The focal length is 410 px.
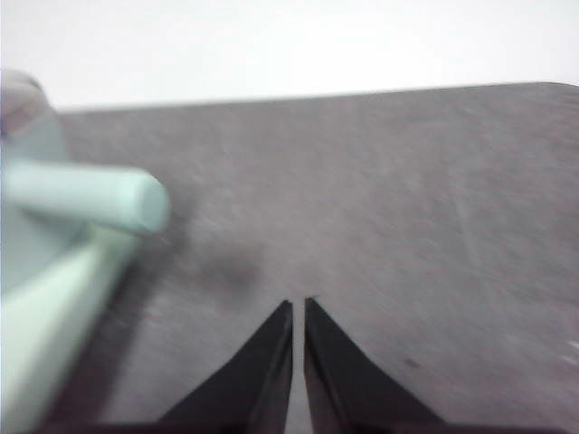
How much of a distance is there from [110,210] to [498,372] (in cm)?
22.9

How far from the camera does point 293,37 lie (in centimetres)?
64.1

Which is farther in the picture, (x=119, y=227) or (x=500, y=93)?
(x=500, y=93)

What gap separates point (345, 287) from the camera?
0.30 m

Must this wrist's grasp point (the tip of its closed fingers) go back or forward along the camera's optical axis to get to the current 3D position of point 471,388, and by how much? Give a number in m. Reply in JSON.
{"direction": "forward", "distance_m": 0.106}

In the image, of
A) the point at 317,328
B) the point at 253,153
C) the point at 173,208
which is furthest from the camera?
the point at 253,153

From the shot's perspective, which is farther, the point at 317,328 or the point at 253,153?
the point at 253,153

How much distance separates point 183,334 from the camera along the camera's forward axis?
274mm

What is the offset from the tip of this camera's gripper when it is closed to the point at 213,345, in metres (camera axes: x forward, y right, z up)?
(0.141, -0.055, -0.055)

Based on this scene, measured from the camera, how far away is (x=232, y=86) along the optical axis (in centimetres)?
68.2

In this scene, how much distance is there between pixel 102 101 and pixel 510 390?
71.5cm

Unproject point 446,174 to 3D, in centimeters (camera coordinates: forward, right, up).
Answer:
(43.7, 16.0, 4.5)

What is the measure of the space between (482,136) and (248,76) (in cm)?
37.4

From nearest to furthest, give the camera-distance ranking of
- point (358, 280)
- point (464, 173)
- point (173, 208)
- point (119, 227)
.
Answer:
point (119, 227), point (358, 280), point (173, 208), point (464, 173)

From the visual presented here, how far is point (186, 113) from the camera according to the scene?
0.65 meters

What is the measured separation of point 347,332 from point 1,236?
210 millimetres

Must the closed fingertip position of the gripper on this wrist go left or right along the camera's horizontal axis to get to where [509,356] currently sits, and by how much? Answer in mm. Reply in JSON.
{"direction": "right", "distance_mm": 126}

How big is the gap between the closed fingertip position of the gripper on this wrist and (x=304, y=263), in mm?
205

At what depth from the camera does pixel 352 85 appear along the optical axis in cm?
67.8

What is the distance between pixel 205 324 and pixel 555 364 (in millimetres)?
217

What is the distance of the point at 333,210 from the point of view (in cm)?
39.1

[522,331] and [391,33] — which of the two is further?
[391,33]

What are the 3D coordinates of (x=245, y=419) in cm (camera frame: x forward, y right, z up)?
(6.7, -0.8, -3.3)

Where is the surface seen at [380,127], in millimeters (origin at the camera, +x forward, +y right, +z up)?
(560, 115, 122)

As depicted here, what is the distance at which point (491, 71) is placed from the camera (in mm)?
664

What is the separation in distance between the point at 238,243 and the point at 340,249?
0.292ft

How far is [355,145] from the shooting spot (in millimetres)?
515
